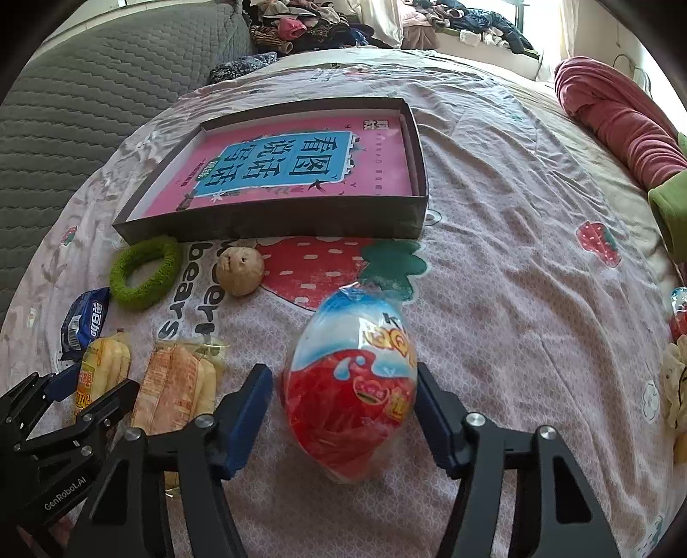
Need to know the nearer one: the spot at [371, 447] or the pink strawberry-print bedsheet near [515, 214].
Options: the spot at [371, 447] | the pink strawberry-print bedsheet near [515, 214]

the spot at [371, 447]

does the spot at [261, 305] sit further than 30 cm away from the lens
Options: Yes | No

No

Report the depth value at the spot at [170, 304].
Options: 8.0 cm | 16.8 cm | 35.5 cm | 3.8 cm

16.8 cm

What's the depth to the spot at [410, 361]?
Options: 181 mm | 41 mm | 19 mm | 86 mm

86 mm

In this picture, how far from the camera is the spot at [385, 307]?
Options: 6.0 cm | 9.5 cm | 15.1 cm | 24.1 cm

9.5 cm

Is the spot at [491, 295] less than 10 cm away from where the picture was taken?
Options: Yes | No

No

